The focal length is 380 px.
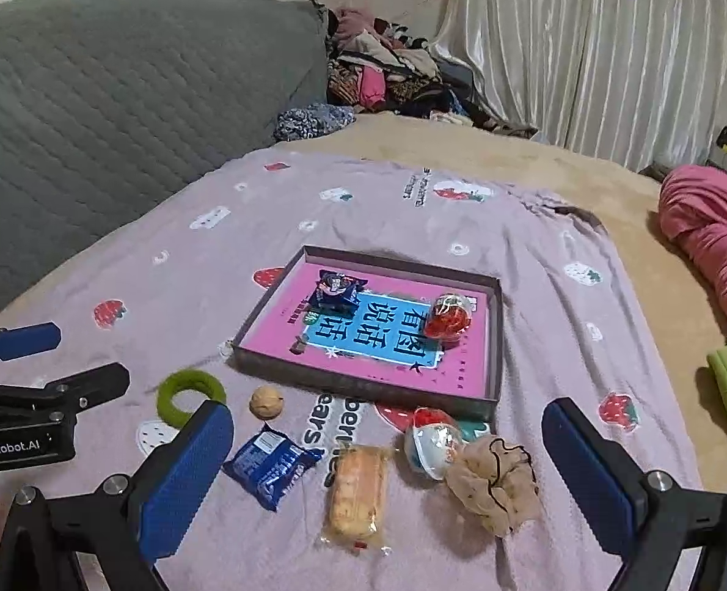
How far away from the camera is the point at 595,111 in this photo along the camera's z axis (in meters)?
2.063

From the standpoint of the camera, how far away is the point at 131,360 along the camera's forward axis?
15.94 inches

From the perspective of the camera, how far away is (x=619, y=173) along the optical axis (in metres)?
1.229

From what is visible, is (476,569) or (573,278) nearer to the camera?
(476,569)

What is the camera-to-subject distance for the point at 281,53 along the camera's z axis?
123.4cm

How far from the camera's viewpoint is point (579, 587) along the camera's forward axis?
0.661 feet

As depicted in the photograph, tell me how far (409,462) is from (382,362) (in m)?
0.147

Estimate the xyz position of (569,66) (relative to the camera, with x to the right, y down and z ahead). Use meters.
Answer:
(1.387, -1.593, 1.946)

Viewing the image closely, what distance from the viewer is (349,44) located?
5.461 ft

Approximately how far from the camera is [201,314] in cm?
48.6

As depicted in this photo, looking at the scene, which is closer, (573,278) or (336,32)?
(573,278)

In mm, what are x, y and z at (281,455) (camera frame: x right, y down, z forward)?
(-75, 143, 311)

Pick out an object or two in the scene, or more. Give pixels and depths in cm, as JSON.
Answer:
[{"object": "tray", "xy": [492, 350], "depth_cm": 44.2}]

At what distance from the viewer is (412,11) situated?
6.861ft

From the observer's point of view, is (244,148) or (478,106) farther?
(478,106)

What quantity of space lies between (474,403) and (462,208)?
1.631 feet

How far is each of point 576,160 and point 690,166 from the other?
0.652 m

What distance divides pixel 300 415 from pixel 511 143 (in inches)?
55.86
